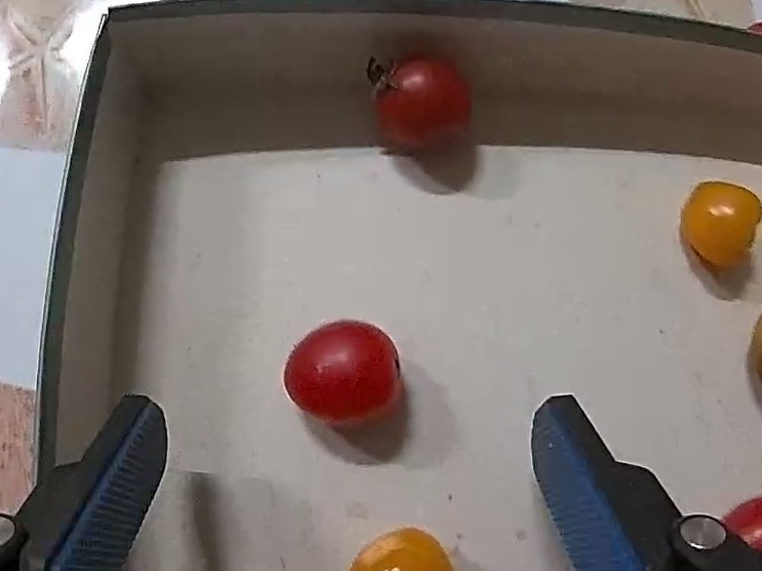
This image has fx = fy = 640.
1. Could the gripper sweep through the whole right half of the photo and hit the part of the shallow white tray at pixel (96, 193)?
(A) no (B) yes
A
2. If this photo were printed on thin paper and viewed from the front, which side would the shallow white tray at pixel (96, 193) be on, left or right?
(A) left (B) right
A
